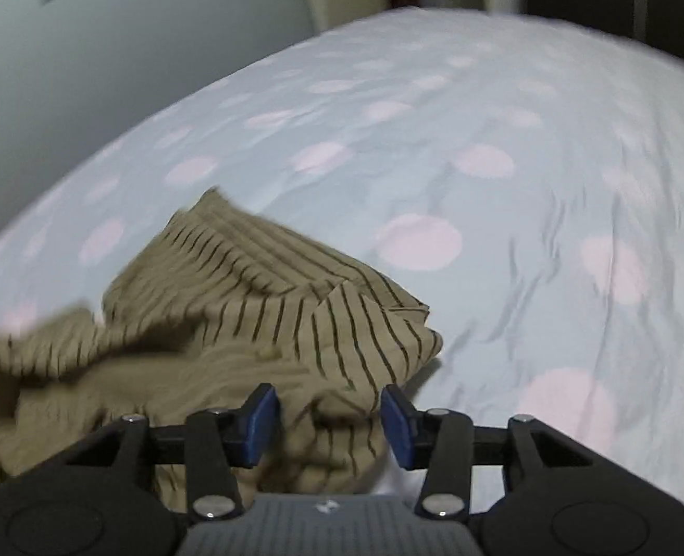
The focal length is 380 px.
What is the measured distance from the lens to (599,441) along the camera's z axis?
0.18 metres

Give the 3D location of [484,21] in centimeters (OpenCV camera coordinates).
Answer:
(42.2, -76.2, 91.0)

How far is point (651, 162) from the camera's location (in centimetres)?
36.2

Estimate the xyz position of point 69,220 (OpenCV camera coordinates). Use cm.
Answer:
(-41.6, -9.5, 48.4)

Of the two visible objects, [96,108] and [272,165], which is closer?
[272,165]

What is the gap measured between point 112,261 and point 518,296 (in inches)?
15.77

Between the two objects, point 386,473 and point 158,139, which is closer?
point 386,473

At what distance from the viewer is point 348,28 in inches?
38.80

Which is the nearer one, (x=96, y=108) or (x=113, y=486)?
(x=113, y=486)

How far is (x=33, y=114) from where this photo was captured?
980 mm

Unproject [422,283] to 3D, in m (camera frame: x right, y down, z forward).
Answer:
(0.060, 0.004, 0.284)

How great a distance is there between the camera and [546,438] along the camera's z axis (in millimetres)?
79

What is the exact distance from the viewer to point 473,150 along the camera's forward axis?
1.333ft

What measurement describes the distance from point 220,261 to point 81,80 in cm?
138.4

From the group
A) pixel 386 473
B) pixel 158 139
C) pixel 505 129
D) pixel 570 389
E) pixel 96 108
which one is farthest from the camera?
pixel 96 108

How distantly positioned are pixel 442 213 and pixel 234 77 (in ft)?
2.27

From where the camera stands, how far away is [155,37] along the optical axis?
1197mm

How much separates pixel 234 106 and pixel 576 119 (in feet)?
1.85

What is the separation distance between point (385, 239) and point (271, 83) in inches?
21.14

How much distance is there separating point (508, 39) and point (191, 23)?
4.054 feet

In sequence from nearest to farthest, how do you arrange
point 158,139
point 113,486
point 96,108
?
1. point 113,486
2. point 158,139
3. point 96,108

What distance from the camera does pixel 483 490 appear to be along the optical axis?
0.527 feet

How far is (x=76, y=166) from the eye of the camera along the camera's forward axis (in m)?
1.21
